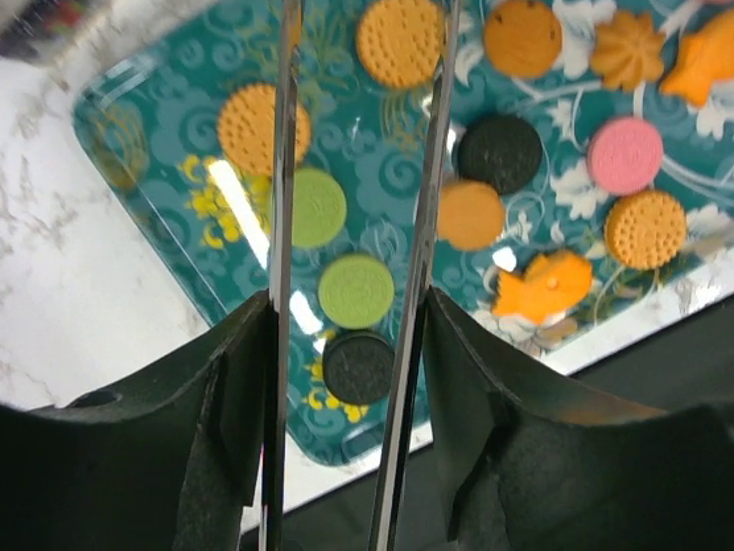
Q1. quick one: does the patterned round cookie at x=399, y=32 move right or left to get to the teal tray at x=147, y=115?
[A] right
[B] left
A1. [B]

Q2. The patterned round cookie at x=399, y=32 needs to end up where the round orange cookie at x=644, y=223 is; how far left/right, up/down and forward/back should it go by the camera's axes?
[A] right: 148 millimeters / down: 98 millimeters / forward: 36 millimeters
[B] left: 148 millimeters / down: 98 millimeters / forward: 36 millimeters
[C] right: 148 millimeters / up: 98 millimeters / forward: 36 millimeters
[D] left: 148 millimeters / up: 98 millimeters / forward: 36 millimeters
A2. [A]

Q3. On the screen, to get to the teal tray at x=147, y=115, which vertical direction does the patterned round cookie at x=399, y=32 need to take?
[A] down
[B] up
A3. [A]

